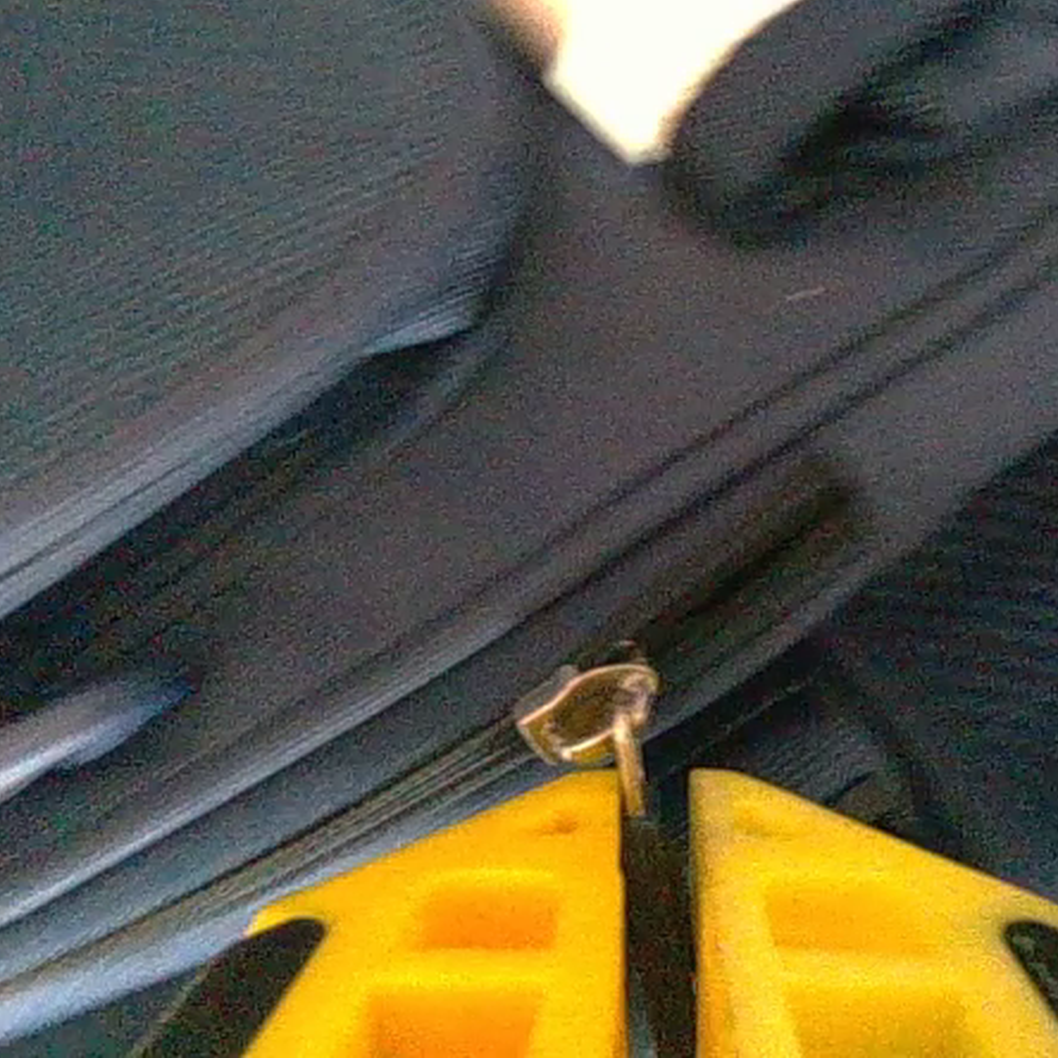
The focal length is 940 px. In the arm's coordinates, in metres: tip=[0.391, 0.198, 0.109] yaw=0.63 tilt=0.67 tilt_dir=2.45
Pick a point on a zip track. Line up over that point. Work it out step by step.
Zip track: pixel (396, 792)
Where the gripper would land: (666, 821)
Gap right in the picture: about -0.030 m
Gap up in the picture: about 0.002 m
Picture right, in the arm's axes = (cos(yaw), sin(yaw)) = (cos(0.63), sin(0.63)) = (0.808, 0.589)
Picture up, in the arm's axes = (-sin(yaw), cos(yaw)) = (-0.589, 0.808)
Move = gap right * picture right + gap up * picture up = -0.030 * (0.808, 0.589) + 0.002 * (-0.589, 0.808) = (-0.025, -0.016) m
New position = tip + move = (0.391, 0.198) + (-0.025, -0.016) = (0.366, 0.182) m
Distance to move = sqrt((-0.025)^2 + (-0.016)^2) = 0.030 m
Lined up already (within 0.02 m)? 0.030 >= 0.02, so no
